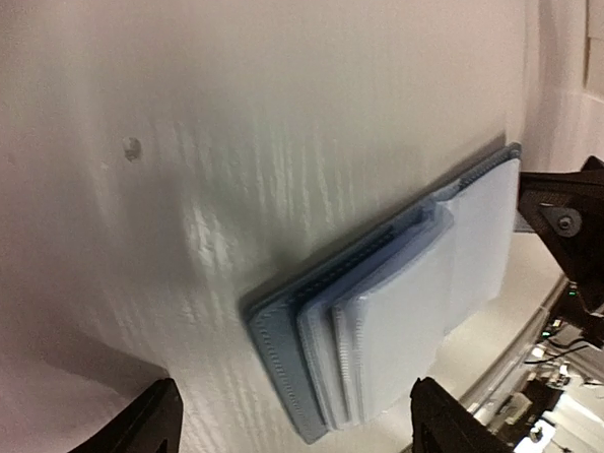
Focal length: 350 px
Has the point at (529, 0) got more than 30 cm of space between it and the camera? Nope
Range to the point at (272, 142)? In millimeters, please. Looks like 84 mm.
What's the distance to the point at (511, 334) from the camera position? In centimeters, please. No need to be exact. Looks like 38 cm.
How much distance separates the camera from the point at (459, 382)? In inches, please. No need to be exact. 12 in or so.
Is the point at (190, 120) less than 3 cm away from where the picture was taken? Nope
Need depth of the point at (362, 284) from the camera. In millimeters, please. Close to 105 mm.
